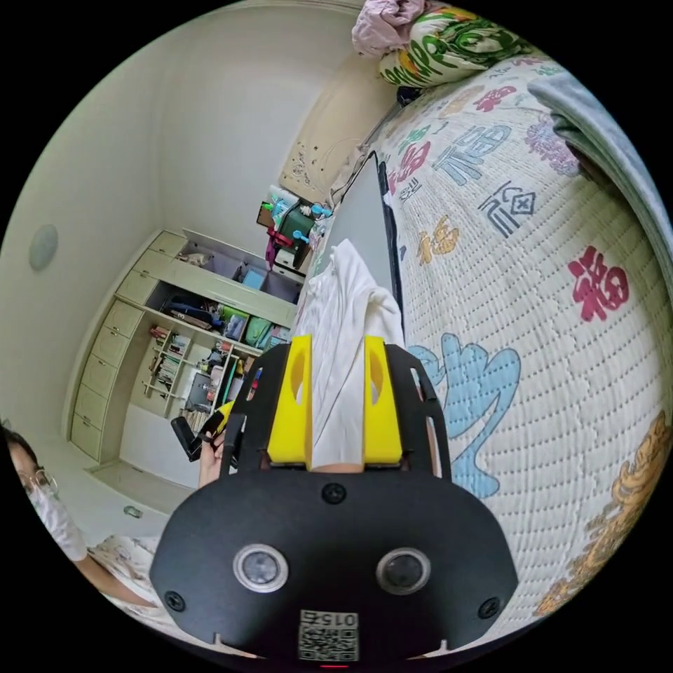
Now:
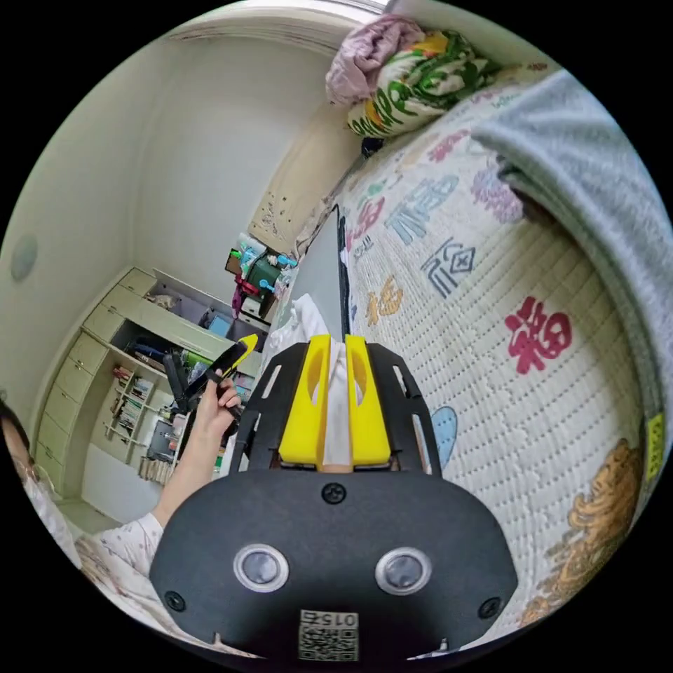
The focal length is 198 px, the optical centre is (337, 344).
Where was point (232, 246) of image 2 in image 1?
[263, 199]
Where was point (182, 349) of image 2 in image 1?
[218, 303]
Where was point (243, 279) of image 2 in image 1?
[276, 231]
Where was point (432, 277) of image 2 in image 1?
[492, 217]
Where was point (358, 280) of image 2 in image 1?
[406, 220]
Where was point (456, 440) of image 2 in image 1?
[519, 385]
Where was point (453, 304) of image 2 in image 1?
[515, 244]
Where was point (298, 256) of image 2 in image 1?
[334, 205]
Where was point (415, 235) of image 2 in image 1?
[469, 176]
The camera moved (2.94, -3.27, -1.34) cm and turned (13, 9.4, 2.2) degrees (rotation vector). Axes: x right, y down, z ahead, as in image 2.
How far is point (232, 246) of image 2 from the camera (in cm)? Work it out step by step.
Match in image 1: (263, 199)
Lens distortion: too large to triangulate
Depth by eye ≈ 299.5 cm
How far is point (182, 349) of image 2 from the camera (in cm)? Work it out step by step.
Match in image 1: (218, 303)
Lens distortion: too large to triangulate
Depth by eye ≈ 324.3 cm
